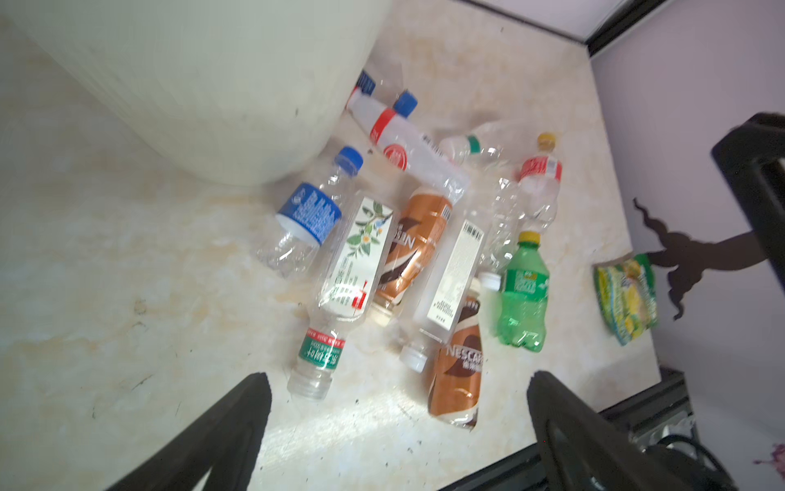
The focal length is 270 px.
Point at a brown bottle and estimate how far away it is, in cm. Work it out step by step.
Location: (454, 397)
Edges: (440, 350), (482, 354)
Size in pixels = √((482 - 440)² + (354 - 350)²) = 42 px
Physical size ≈ 4.9 cm
Distance from the camera = focal length · physical size / size in pixels = 270 · 4.9 / 42 = 31.5 cm
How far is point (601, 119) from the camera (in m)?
0.621
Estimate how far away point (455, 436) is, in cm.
35.8
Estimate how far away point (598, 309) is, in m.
0.507
